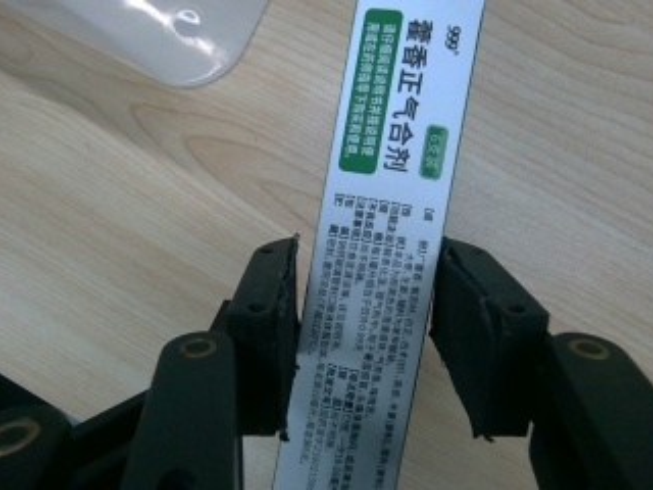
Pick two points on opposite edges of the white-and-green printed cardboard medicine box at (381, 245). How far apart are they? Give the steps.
True size ~ 2.5 cm
Edge pixels: (317, 234), (440, 255)
Size in the image = sqrt((440 - 317)**2 + (255 - 234)**2) = 125 px
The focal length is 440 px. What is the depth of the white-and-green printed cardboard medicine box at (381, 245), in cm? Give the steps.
Depth = focal length * true size / size in the image = 440 * 2.5 / 125 = 8.8 cm
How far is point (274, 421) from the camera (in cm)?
7.8
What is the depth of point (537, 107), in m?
0.184
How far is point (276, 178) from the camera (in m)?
0.192
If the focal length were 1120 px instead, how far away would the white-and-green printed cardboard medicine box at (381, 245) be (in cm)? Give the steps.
Depth = focal length * true size / size in the image = 1120 * 2.5 / 125 = 22.4 cm
